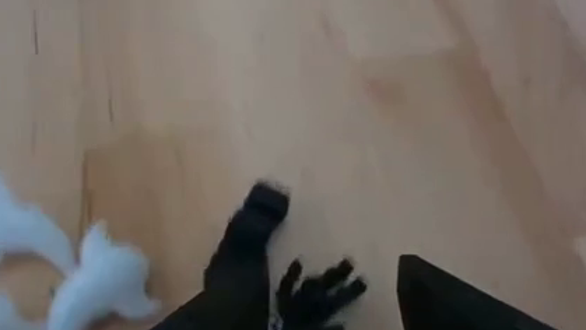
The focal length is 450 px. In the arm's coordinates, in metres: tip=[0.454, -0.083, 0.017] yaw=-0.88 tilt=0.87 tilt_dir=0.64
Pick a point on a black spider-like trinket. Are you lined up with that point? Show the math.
Black spider-like trinket: pixel (319, 298)
Spot straight below the gripper: (335, 297)
Offset right in the picture ≈ -0.004 m
Offset up in the picture ≈ 0.000 m
Picture right, in the arm's axes = (cos(yaw), sin(yaw)) = (cos(-0.88), sin(-0.88)) = (0.637, -0.771)
Picture up, in the arm's axes = (-sin(yaw), cos(yaw)) = (0.771, 0.637)
Move = offset right × picture right + offset up × picture up = -0.004 × (0.637, -0.771) + 0.000 × (0.771, 0.637) = (-0.003, 0.003) m
Goal = tip + move = (0.454, -0.083) + (-0.003, 0.003) = (0.451, -0.080) m
Length of the move = √((-0.003)² + 0.003²) = 0.004 m
Lined up (within 0.02 m)? 0.004 < 0.02, so yes
